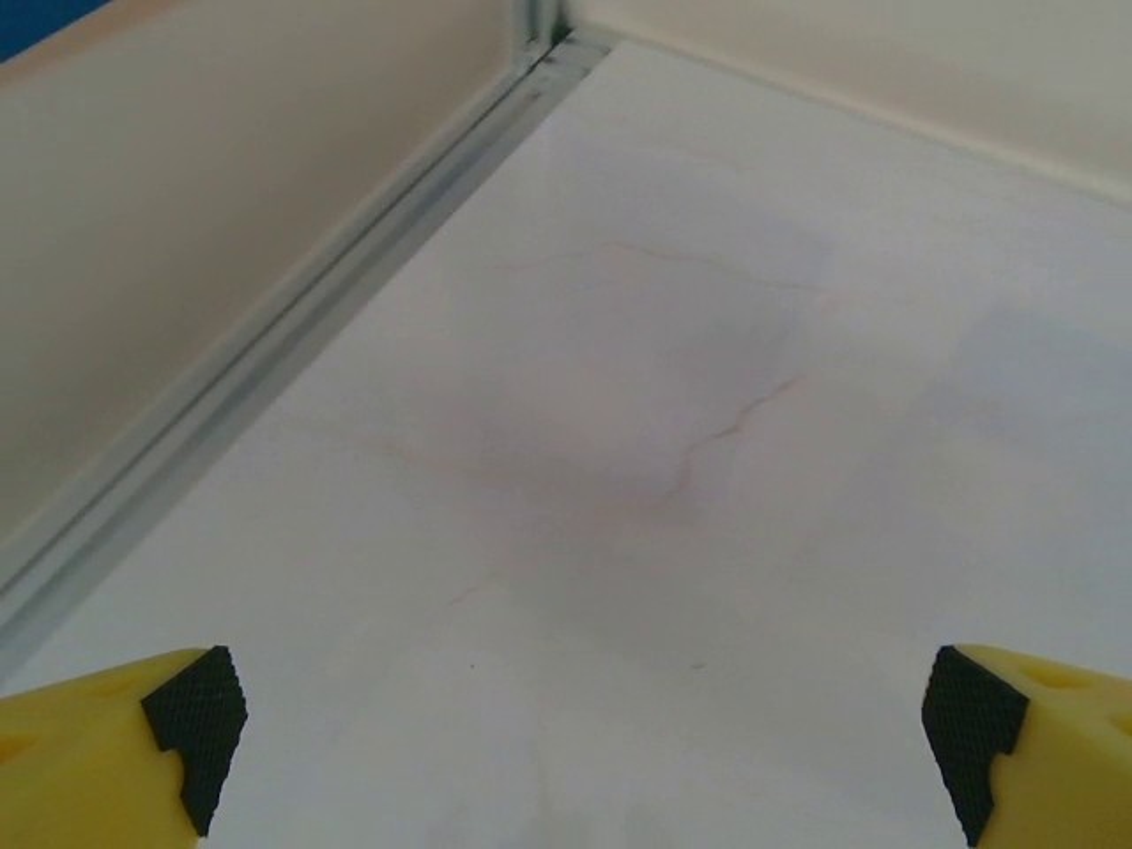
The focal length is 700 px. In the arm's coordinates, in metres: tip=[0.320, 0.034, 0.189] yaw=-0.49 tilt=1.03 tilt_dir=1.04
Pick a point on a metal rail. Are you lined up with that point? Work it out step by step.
Metal rail: at (301, 321)
Where the gripper would land if lowered vertically: (547, 800)
Error right in the picture ≈ -0.126 m
Error up in the picture ≈ 0.216 m
Picture right, in the arm's axes = (cos(yaw), sin(yaw)) = (cos(-0.49), sin(-0.49)) = (0.882, -0.471)
Picture up, in the arm's axes = (-sin(yaw), cos(yaw)) = (0.471, 0.882)
Move = error right × picture right + error up × picture up = -0.126 × (0.882, -0.471) + 0.216 × (0.471, 0.882) = (-0.009, 0.250) m
Goal = tip + move = (0.320, 0.034) + (-0.009, 0.250) = (0.311, 0.284) m
Distance to move = √((-0.009)² + 0.250²) = 0.250 m
Lined up (within 0.02 m)? 0.250 ≥ 0.02, so no
